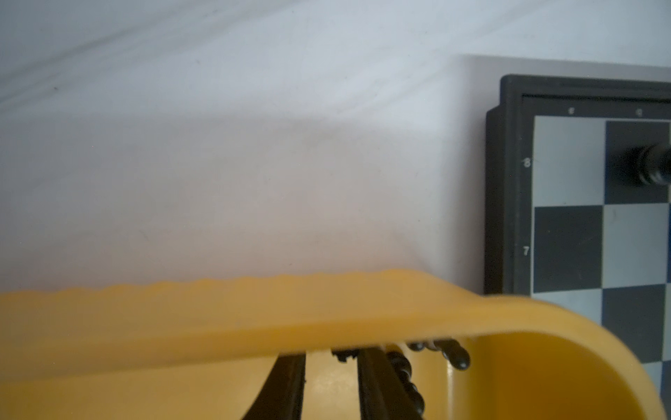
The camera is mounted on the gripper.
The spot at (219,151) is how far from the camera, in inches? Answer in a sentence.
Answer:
The camera sees the spot at (219,151) at a depth of 4.1 inches.
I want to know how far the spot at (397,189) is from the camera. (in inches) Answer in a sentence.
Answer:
From the viewpoint of this photo, the spot at (397,189) is 4.5 inches away.
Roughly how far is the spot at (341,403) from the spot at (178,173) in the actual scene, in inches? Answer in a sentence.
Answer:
The actual distance between the spot at (341,403) and the spot at (178,173) is close to 4.8 inches.
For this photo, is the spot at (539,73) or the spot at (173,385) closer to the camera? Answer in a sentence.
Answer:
Of the two, the spot at (539,73) and the spot at (173,385), the one nearest the camera is the spot at (173,385).
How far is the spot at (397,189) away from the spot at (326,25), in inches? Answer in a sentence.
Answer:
The spot at (326,25) lies at a distance from the spot at (397,189) of about 3.1 inches.
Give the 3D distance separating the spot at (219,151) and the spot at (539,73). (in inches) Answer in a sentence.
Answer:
A string stretched from the spot at (219,151) to the spot at (539,73) would measure 6.4 inches.
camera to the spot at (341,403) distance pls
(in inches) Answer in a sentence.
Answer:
Seen from the camera, the spot at (341,403) lies at a depth of 4.4 inches.
